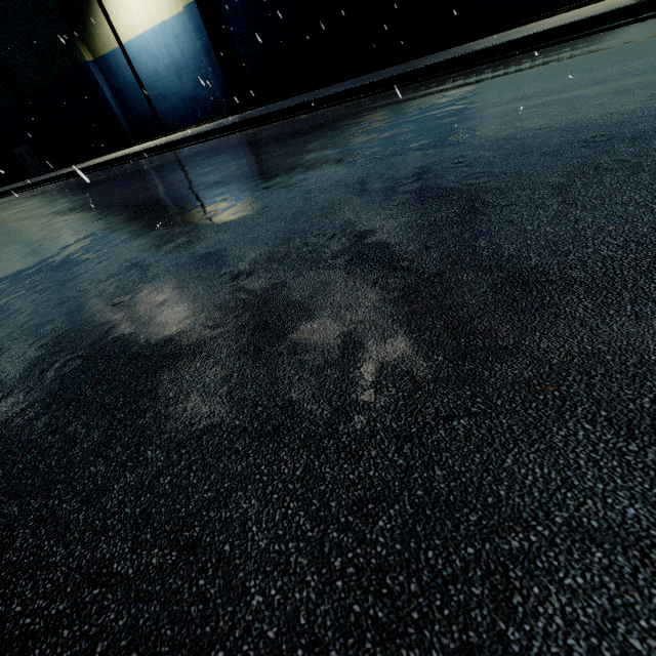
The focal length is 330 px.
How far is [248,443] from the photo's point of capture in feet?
3.43

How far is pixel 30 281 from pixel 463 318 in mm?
4051

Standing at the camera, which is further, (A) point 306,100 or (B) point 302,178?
(A) point 306,100

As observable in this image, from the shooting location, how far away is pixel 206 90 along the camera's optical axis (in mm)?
20203

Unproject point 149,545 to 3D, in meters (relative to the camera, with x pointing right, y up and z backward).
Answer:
(-0.48, -0.58, -0.87)

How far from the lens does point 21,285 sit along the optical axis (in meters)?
3.24

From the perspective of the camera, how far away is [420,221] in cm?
197

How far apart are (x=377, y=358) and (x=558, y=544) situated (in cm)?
68

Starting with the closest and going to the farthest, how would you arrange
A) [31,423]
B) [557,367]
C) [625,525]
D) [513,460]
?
[625,525], [513,460], [557,367], [31,423]

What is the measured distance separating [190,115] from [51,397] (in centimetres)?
2597

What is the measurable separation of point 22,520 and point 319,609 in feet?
3.37

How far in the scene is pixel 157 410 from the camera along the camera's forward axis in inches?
50.5

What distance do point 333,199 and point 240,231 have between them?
2.71 ft

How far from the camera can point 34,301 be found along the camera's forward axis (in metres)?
2.73

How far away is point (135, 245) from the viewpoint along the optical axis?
10.7 feet

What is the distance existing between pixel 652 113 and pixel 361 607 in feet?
11.6

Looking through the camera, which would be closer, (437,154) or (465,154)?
(465,154)

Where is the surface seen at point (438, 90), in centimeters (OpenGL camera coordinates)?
(207, 446, -617)

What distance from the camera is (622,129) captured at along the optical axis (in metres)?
2.27

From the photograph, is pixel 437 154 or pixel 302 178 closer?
pixel 437 154

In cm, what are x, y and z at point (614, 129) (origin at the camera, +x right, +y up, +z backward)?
(201, 139, -230)

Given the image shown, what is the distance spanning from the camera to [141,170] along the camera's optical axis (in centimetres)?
945

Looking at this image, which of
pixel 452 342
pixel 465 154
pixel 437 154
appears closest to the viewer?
pixel 452 342
